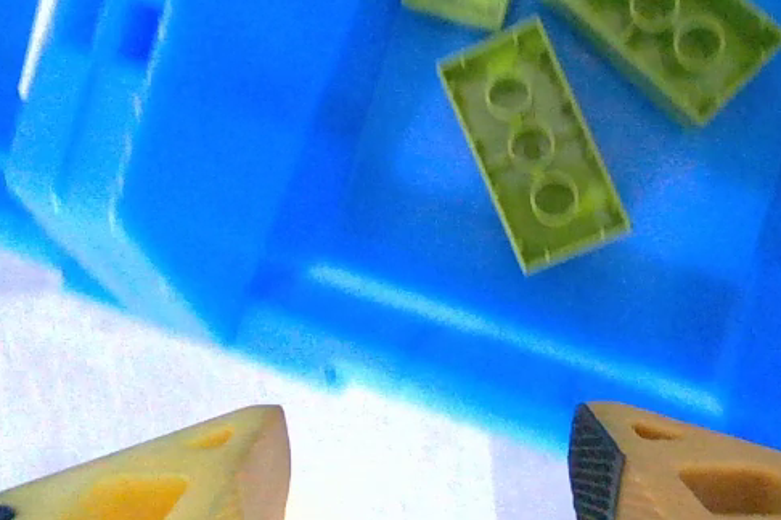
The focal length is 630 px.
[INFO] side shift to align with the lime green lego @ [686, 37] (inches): right: 2.8
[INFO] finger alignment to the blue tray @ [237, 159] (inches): left: 1.6 and up: 0.8
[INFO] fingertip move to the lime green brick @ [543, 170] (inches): right: 1.3, up: 0.0 and forward: 3.8
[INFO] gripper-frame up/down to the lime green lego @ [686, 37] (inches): up: 1.4
